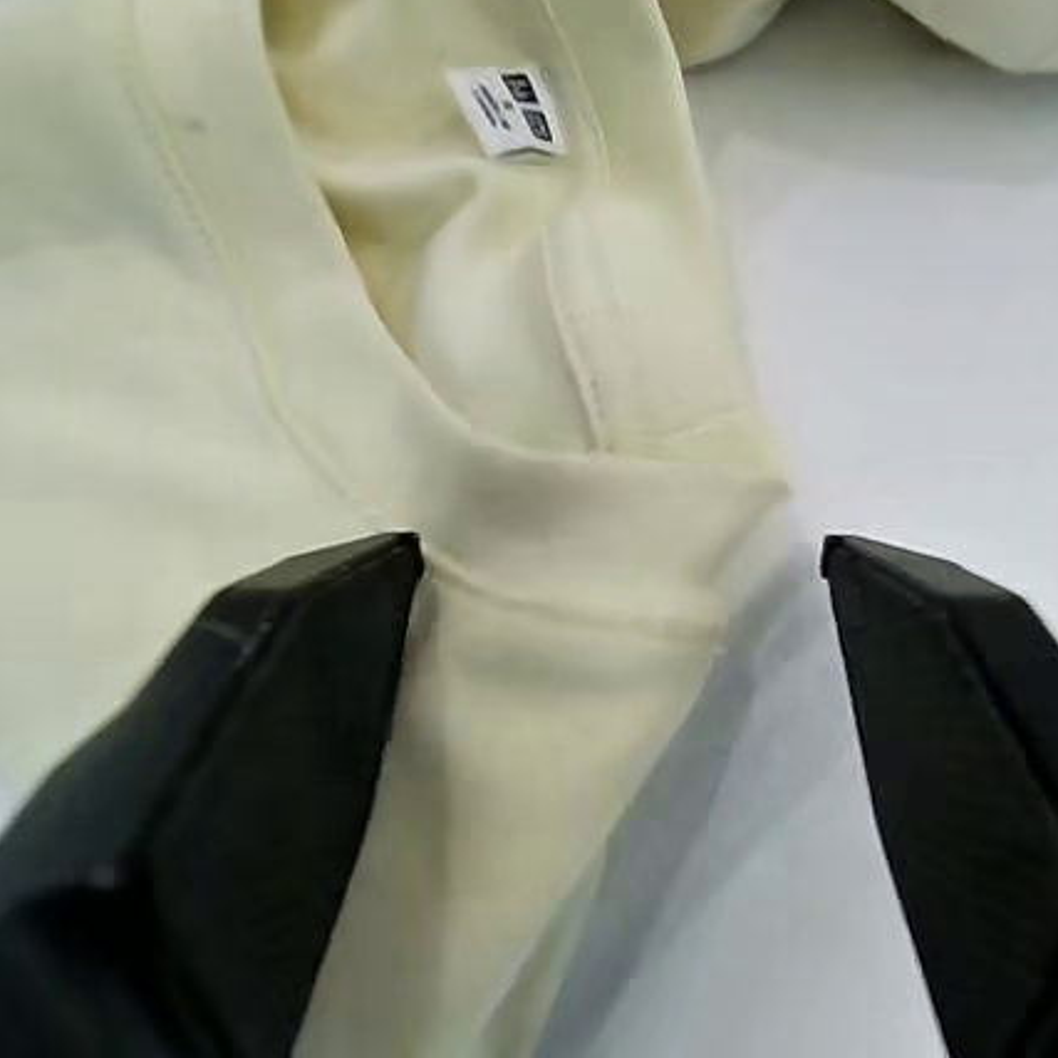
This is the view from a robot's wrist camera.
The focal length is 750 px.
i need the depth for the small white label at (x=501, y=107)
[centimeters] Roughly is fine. The depth is 13 cm.
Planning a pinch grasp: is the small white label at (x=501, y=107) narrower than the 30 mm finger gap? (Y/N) Y
